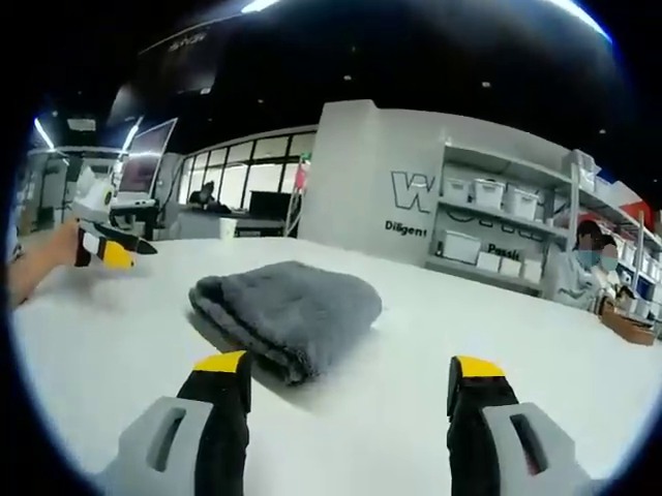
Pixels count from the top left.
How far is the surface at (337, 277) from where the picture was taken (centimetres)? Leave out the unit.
28.5

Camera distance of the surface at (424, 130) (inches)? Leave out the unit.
89.9

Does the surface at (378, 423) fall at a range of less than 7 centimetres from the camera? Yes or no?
No.

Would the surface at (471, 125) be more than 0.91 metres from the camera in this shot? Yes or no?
Yes.

